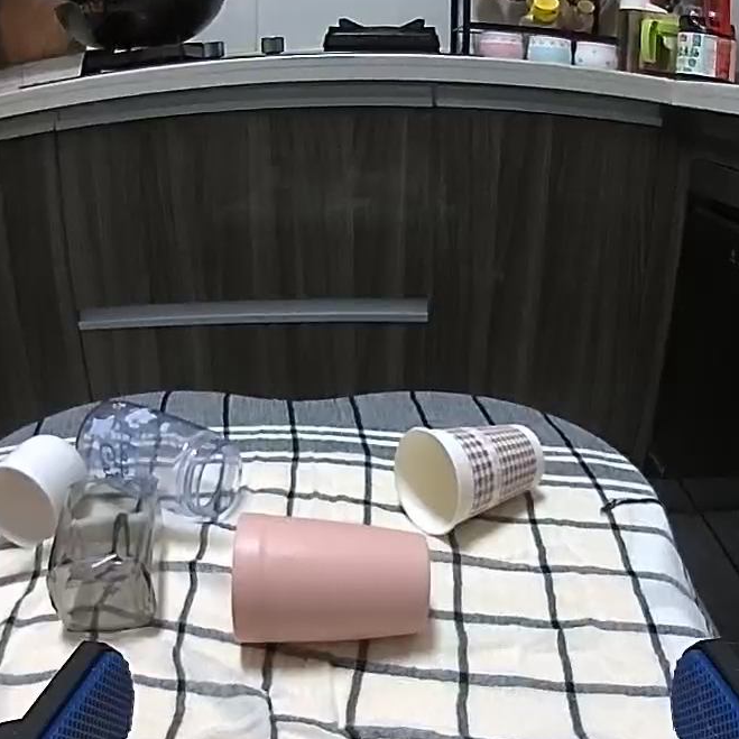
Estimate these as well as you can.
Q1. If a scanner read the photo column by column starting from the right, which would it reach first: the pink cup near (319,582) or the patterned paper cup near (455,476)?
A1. the patterned paper cup

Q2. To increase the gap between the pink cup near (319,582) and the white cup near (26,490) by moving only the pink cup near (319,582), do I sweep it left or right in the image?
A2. right

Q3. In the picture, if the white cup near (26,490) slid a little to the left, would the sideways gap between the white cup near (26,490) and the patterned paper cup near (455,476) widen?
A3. yes

